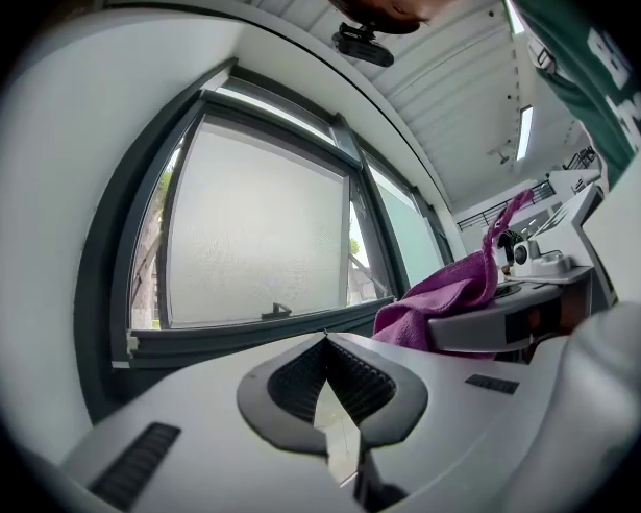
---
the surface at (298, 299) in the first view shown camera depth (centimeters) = 64.0
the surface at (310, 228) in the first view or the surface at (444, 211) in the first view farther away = surface at (444, 211) in the first view
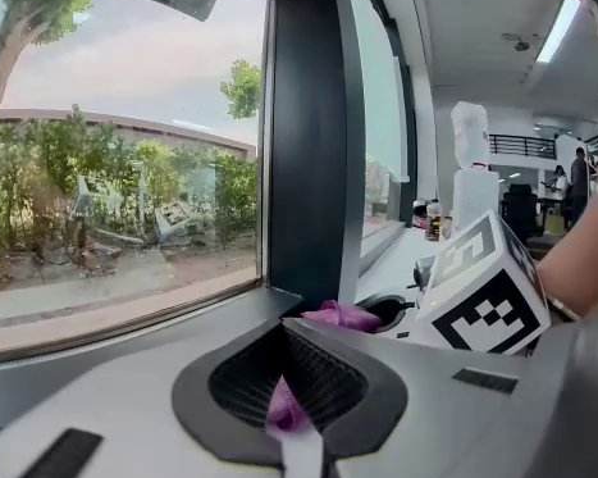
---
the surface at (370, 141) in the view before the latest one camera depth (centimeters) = 134.7
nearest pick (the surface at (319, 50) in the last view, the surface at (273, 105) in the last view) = surface at (319, 50) in the last view
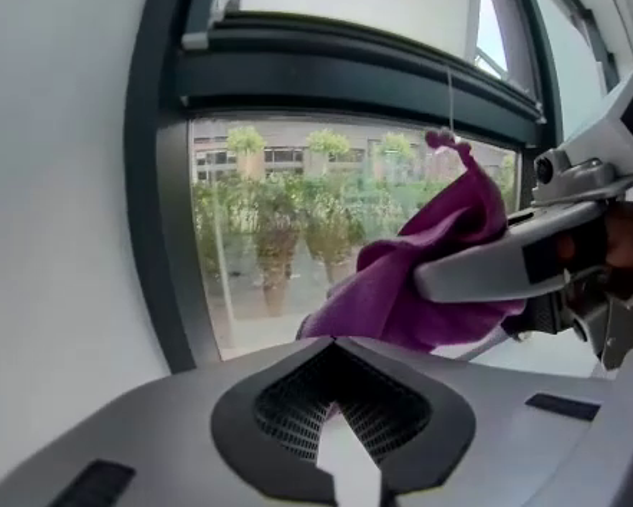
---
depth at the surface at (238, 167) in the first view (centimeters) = 52.0
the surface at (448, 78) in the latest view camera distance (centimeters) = 26.3
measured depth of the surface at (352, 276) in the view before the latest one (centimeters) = 25.7
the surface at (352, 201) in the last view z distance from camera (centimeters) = 40.8
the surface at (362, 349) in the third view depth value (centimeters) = 9.3
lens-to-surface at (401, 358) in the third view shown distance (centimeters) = 8.2
